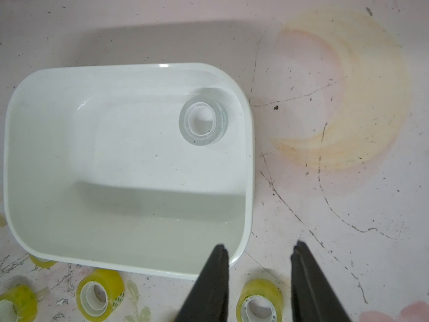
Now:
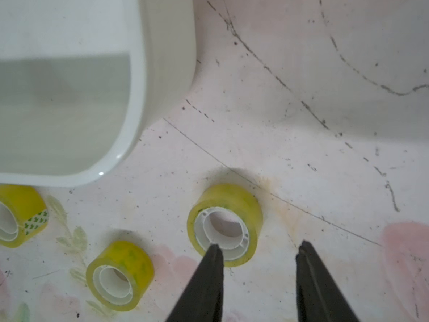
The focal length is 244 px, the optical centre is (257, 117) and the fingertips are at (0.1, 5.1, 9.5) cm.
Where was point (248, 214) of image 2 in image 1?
[276, 301]
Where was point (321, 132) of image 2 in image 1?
[320, 249]
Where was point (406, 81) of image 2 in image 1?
[364, 225]
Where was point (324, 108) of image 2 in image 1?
[321, 235]
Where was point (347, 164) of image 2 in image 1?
[335, 270]
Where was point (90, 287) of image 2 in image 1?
out of view
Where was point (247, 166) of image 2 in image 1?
[275, 267]
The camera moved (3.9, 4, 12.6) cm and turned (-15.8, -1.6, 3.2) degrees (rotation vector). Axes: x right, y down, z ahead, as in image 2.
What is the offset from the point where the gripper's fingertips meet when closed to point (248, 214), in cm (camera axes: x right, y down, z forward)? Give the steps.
Same point in image 1: (276, 301)
Lens distortion: small
Without the rotation = (276, 301) rotated by (15.8, 1.6, -3.2) degrees = (287, 211)
Disparity in x = 287 - 248 = 39 px
Pixels from centre = 287 - 257 = 30 px
Depth = (focal length * move right - pixels from centre * move ahead) / disparity = (244 * 3.9 - 30 * 12.6) / 39 = (951.6 - 378) / 39 = 573.6 / 39 = 14.7 cm
Right of the camera ≈ -0.5 cm
Down from the camera ≈ 5.4 cm
Offset = (right, down, depth) - fingertips = (-0.5, 5.4, 14.7) - (0.1, 5.1, 9.5) = (-0.6, 0.3, 5.2) cm
If I closed now, would that point be between the fingertips? no
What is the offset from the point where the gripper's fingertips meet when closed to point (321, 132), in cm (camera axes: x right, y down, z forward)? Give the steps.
Same point in image 1: (320, 249)
Lens distortion: small, but non-square pixels can throw off triangulation
Depth ≈ 13.8 cm
Right of the camera = (x - centre x) * depth / focal length = (321 - 257) * 13.8 / 244 = 3.6 cm
Down from the camera = (y - centre y) * depth / focal length = (132 - 117) * 13.8 / 244 = 0.8 cm
Offset = (right, down, depth) - fingertips = (3.6, 0.8, 13.8) - (0.1, 5.1, 9.5) = (3.5, -4.3, 4.3) cm
If I closed now, would that point be between the fingertips? no
